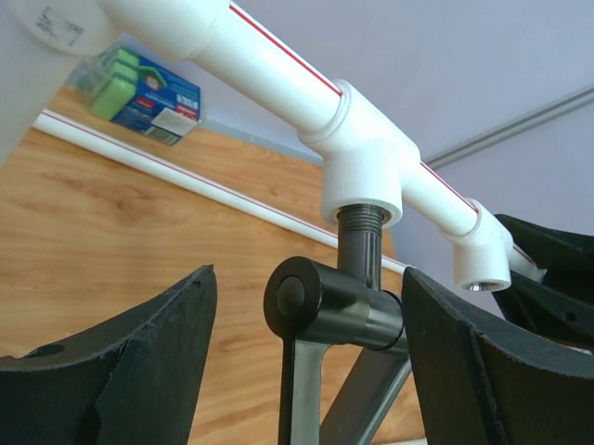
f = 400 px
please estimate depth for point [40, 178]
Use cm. about 45.4 cm
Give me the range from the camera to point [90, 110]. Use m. about 0.523 m
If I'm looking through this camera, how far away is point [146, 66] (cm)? about 51.8 cm
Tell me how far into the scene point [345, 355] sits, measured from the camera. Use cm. about 73.6 cm
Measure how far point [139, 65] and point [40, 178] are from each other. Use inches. about 7.2 in
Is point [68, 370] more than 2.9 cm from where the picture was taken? yes
